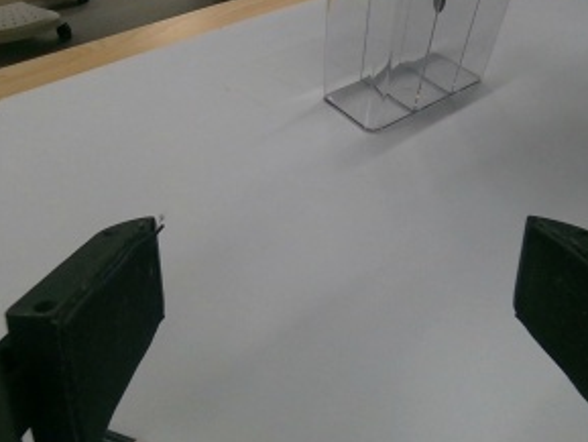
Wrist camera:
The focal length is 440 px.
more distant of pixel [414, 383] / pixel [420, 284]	pixel [420, 284]
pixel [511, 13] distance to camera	446mm
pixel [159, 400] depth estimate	189mm
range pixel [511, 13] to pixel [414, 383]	417mm
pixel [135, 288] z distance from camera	83mm
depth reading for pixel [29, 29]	1542mm
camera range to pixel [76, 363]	63mm
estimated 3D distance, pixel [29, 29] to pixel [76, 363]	1876mm
